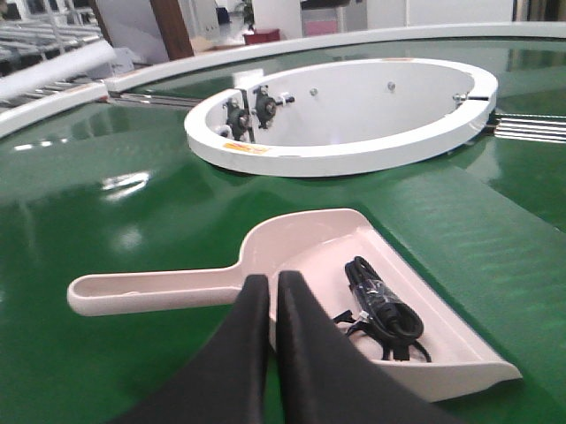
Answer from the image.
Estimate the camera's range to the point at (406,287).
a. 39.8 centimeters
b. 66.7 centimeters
a
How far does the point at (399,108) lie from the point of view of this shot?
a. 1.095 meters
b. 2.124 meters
a
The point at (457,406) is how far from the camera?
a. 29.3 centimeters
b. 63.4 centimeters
a
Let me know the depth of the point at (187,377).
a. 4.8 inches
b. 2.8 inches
b
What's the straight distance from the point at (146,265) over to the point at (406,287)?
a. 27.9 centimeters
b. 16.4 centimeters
a
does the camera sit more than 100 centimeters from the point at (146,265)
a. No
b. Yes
a
